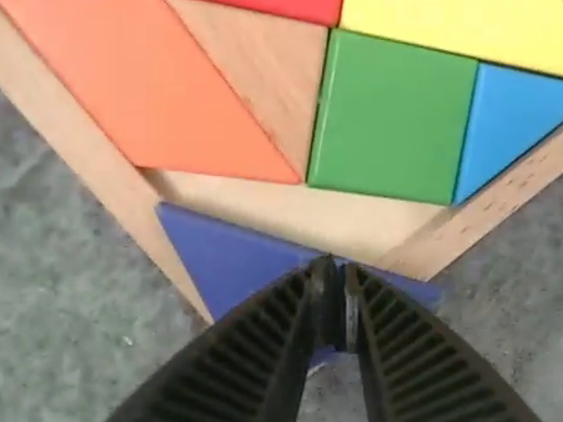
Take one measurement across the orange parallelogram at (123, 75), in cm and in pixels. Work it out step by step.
Actual span ≈ 2.6 cm
Edges: (85, 108), (184, 25)
Span in pixels = sqrt((184 - 85)^2 + (108 - 25)^2) = 129 px
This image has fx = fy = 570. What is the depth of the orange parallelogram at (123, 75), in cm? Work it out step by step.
Distance = focal length * actual span / span in pixels = 570 * 2.6 / 129 = 11.5 cm
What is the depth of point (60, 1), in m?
0.109
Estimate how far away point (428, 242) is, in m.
0.140
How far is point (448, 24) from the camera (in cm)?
13.1
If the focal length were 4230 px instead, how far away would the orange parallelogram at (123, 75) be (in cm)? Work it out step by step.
Distance = focal length * actual span / span in pixels = 4230 * 2.6 / 129 = 85.3 cm
